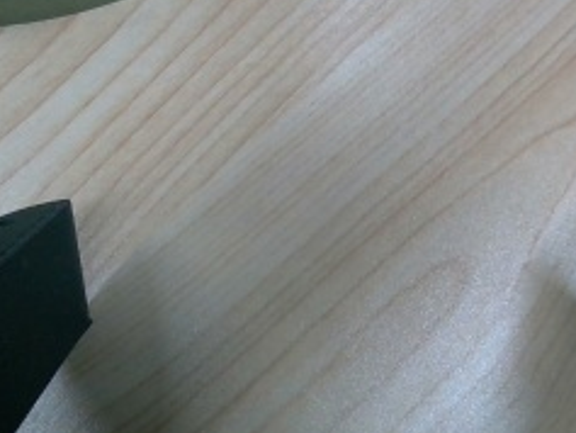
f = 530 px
Prompt: Tell me if point (215, 344) is farther away than point (236, 88). Answer yes or no.
Response: no

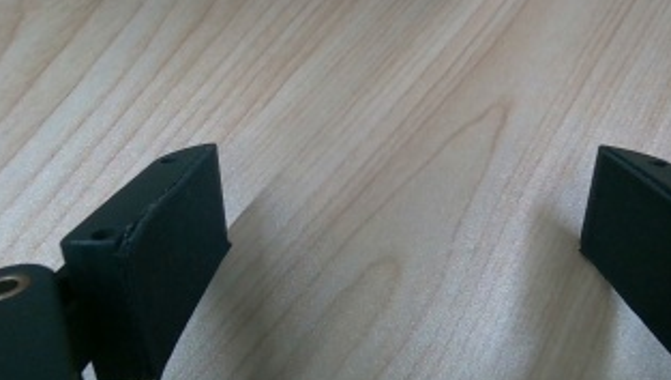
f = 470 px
Prompt: Tell me if point (522, 247) is farther away than point (142, 7). Answer yes or no.
Response: no

